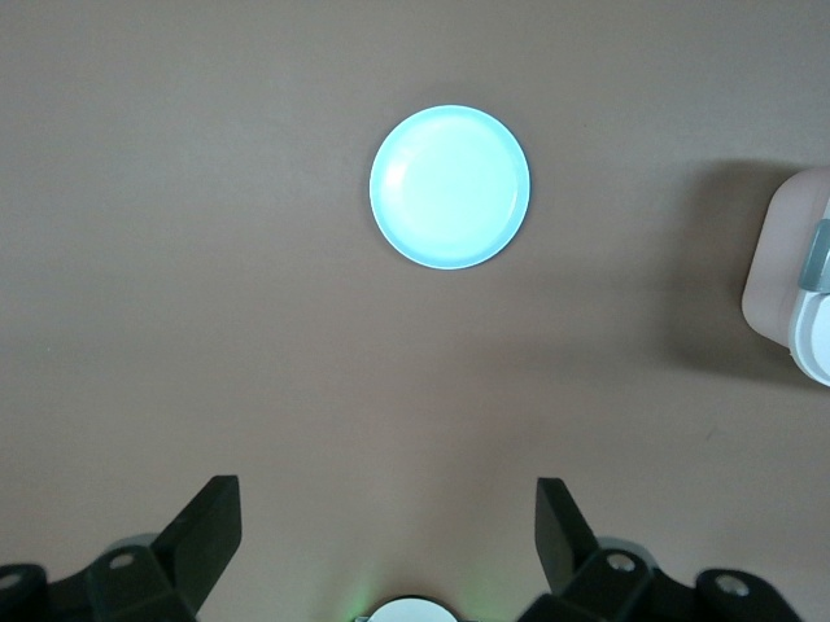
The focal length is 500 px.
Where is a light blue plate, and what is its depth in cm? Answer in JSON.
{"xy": [450, 175], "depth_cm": 58.9}
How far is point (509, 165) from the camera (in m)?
0.581
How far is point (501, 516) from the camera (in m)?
0.683
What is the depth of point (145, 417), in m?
0.679
